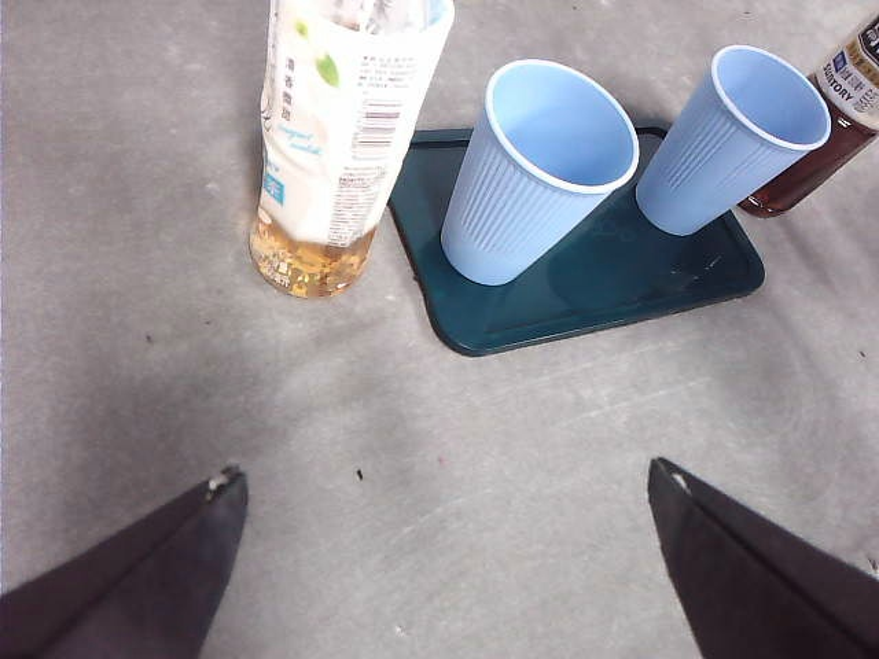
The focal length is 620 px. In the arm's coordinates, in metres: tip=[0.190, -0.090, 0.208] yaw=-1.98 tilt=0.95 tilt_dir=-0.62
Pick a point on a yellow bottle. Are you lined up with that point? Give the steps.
Yellow bottle: at (337, 137)
Where the gripper would land if lowered straight down: (332, 621)
Offset right in the picture ≈ -0.030 m
Offset up in the picture ≈ 0.156 m
Picture right, in the arm's axes = (cos(yaw), sin(yaw)) = (cos(-1.98), sin(-1.98)) = (-0.398, -0.917)
Picture up, in the arm's axes = (-sin(yaw), cos(yaw)) = (0.917, -0.398)
Move = offset right × picture right + offset up × picture up = -0.030 × (-0.398, -0.917) + 0.156 × (0.917, -0.398) = (0.155, -0.035) m
Target = tip + move = (0.190, -0.090) + (0.155, -0.035) = (0.345, -0.125) m
Length of the move = √(0.155² + (-0.035)²) = 0.159 m
Lined up (within 0.02 m)? 0.159 ≥ 0.02, so no
